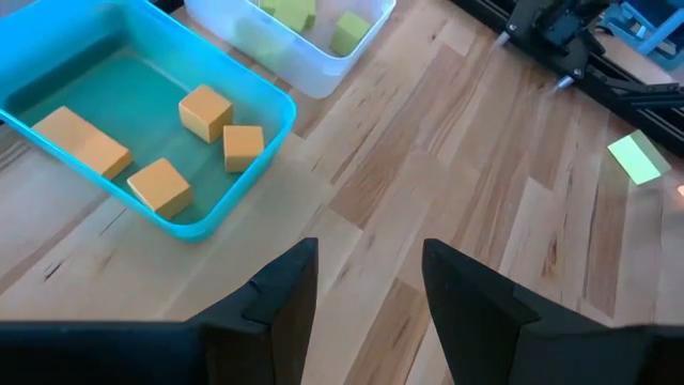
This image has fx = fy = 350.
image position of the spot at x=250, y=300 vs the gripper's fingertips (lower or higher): lower
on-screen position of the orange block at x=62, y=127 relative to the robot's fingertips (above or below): above
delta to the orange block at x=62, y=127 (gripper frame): left 22 cm; up 2 cm; forward 16 cm
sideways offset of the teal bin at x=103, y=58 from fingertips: left 22 cm
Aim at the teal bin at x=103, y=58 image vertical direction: up
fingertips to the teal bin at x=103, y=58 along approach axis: 22 cm
